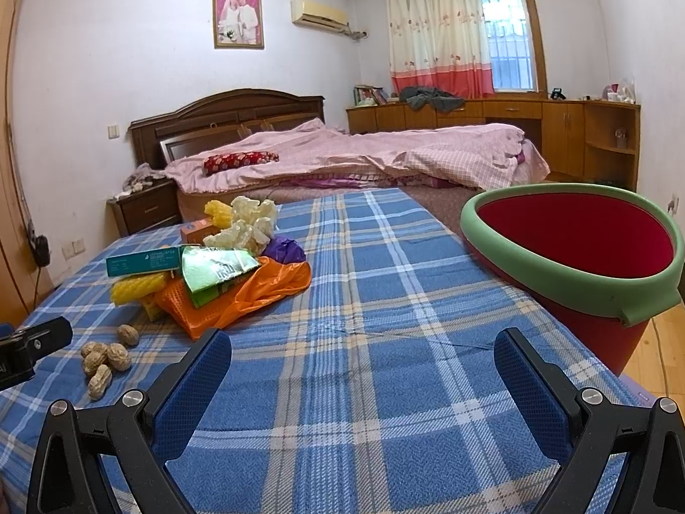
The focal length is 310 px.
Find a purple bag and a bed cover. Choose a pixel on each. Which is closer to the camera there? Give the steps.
Purple bag: at (283, 250), depth ≈ 27.6 cm
Bed cover: at (362, 419), depth ≈ 12.8 cm
Compare the depths: 12.8 < 27.6
Closer to the camera: bed cover
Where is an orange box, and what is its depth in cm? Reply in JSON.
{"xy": [193, 232], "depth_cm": 29.6}
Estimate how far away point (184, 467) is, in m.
0.099
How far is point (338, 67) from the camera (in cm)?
340.5
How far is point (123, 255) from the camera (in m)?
0.218
